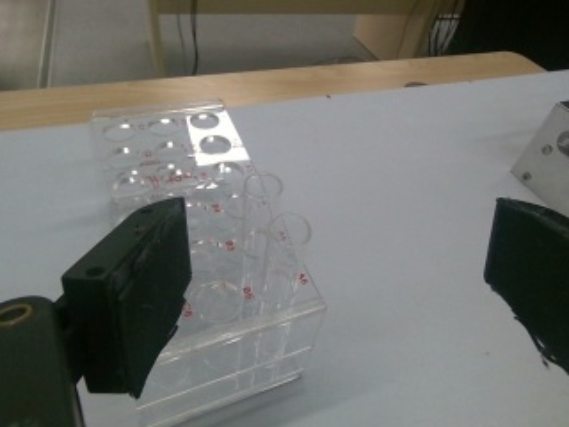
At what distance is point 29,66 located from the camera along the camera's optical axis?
5.366 ft

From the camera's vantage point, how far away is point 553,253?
0.248 ft

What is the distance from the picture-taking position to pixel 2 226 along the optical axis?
0.824 feet

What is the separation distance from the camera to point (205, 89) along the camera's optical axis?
42.5 centimetres

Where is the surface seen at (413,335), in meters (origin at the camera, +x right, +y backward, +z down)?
(0.077, -0.226, 0.072)

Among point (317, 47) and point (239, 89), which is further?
point (317, 47)

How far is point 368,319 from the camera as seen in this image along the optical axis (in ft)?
0.755

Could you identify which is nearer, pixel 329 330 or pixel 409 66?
pixel 329 330

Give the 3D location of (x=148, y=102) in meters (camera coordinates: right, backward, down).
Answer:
(-0.138, -0.397, -0.113)

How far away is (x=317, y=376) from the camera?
0.671ft

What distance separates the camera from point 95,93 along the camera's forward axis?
1.303ft

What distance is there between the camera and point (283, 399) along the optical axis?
0.639ft

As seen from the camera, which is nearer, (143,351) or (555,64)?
(143,351)

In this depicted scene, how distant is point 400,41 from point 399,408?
6.206ft

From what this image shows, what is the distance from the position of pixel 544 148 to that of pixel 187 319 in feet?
1.045

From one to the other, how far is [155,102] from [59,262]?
0.709 feet

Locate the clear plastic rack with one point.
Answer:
(214, 258)

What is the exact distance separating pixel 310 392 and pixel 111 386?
5.86 inches
